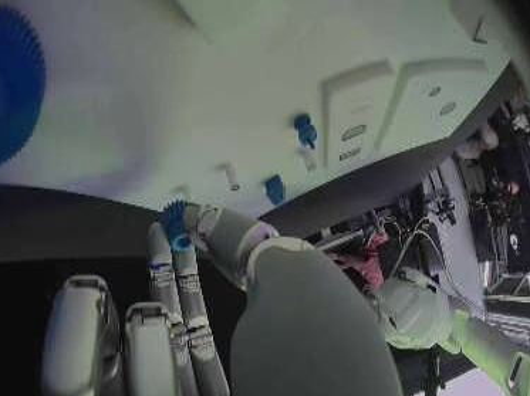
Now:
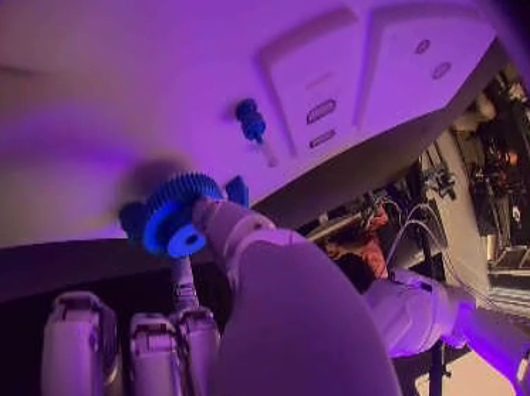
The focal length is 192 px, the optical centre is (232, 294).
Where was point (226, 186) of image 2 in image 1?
[265, 182]
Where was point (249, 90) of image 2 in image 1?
[307, 108]
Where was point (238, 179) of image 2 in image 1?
[276, 178]
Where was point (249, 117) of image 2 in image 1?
[305, 128]
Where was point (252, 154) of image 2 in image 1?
[296, 158]
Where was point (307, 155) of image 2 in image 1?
[336, 166]
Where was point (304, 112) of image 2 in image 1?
[342, 132]
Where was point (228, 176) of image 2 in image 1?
[268, 174]
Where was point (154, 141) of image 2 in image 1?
[232, 127]
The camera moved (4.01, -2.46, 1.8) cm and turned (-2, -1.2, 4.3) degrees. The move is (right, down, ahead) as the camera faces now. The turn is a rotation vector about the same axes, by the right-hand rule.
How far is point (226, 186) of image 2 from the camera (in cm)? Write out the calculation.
In image 1: (265, 182)
Lens distortion: too large to triangulate
Depth by eye: about 17.5 cm
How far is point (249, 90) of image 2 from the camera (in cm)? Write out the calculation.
In image 1: (307, 108)
Lens distortion: too large to triangulate
Depth by eye: about 8.3 cm
